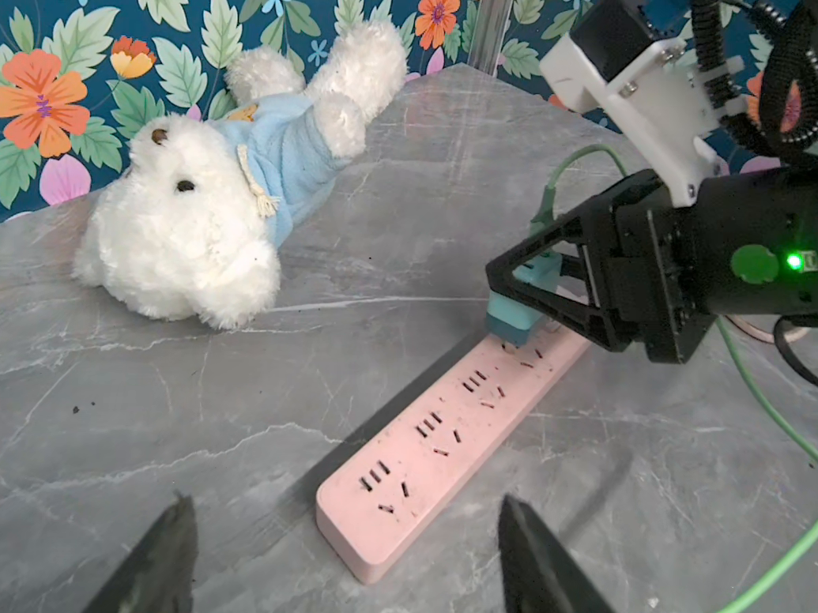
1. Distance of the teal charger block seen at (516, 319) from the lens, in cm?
30.8
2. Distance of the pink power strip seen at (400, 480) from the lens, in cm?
26.8
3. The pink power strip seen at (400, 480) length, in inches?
6.1
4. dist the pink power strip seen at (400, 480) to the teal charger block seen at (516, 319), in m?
0.107
